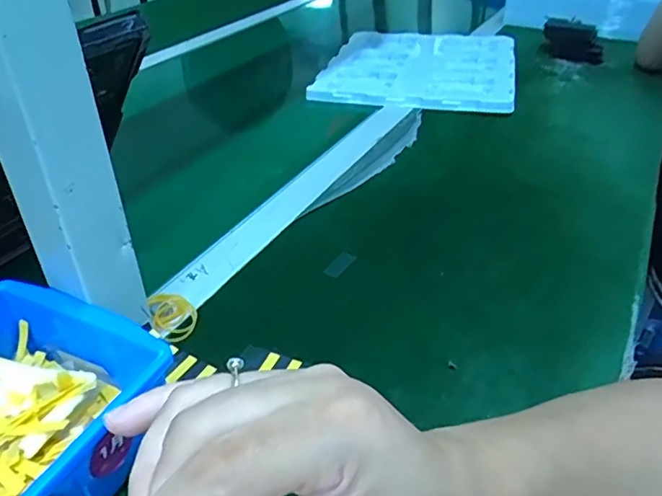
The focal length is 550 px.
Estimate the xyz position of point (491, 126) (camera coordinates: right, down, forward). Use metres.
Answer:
(0.214, -0.162, 0.737)

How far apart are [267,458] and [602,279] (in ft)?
1.307

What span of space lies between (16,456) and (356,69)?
725mm

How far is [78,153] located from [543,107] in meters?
0.667

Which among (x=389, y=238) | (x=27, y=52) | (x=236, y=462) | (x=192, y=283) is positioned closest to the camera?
(x=236, y=462)

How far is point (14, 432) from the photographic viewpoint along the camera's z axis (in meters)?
0.300

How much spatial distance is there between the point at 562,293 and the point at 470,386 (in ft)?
0.432

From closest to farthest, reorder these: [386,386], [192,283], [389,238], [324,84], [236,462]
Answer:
[236,462]
[386,386]
[192,283]
[389,238]
[324,84]

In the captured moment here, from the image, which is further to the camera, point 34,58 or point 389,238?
point 389,238

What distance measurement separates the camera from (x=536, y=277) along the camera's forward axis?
1.514ft

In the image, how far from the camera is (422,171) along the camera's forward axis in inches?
24.38

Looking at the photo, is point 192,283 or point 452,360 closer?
point 452,360

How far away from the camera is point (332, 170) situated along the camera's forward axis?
23.71 inches

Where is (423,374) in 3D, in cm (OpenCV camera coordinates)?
(6.3, 8.6, 37.7)

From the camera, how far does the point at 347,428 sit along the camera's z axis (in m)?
0.154

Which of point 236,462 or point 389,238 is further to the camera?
point 389,238

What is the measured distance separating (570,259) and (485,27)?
2.623 feet

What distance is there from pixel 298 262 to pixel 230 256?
6.1cm

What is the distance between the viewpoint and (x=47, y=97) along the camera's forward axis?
0.267m

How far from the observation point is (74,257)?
1.020 feet

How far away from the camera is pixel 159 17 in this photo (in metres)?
1.766

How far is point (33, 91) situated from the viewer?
0.850 feet

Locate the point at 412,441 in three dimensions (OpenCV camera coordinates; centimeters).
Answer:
(2.4, 5.8, 16.6)
